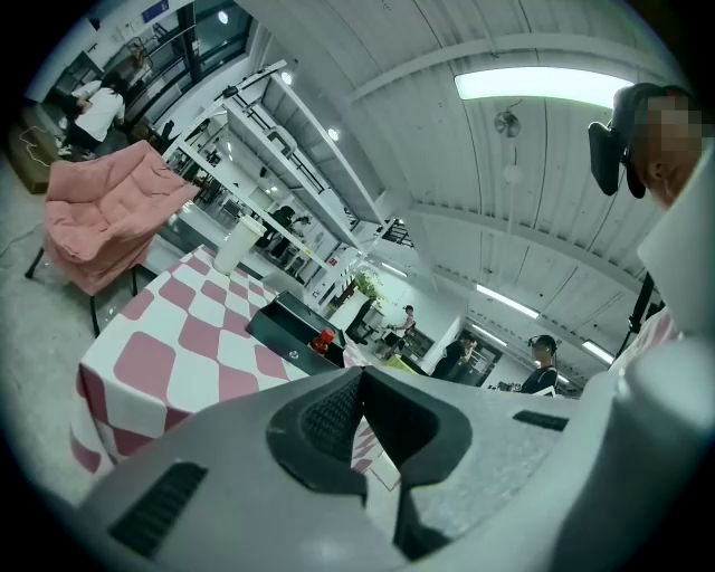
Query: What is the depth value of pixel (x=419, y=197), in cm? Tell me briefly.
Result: About 256.9 cm from the camera.
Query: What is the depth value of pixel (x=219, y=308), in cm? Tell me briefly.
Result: About 30.6 cm from the camera.
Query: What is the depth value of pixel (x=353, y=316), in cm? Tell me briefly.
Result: About 78.1 cm from the camera.
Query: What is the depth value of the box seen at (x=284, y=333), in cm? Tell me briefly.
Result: About 33.3 cm from the camera.
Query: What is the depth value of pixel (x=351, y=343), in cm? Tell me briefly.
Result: About 83.6 cm from the camera.
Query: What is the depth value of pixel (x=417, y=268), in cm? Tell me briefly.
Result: About 460.7 cm from the camera.
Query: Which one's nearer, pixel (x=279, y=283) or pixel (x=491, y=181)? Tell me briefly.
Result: It's pixel (x=279, y=283).
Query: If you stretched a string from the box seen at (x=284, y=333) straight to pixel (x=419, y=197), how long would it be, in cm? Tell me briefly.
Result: That's roughly 296.6 cm.
